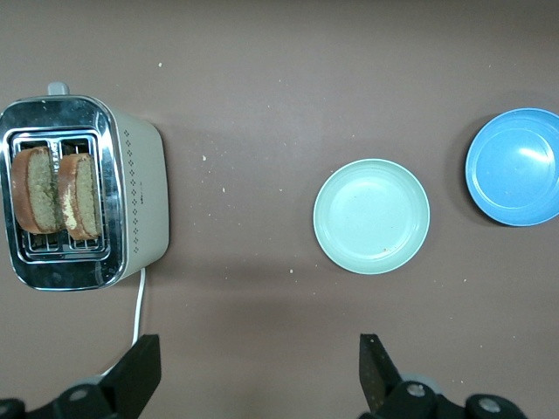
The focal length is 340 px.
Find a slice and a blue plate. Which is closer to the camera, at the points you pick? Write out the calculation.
Slice: at (76, 181), depth ≈ 37.9 cm
Blue plate: at (511, 163), depth ≈ 57.6 cm
Compare the depths: 37.9 < 57.6
Answer: slice
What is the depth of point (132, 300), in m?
0.615
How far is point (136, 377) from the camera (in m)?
0.127
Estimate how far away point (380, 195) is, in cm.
58.4
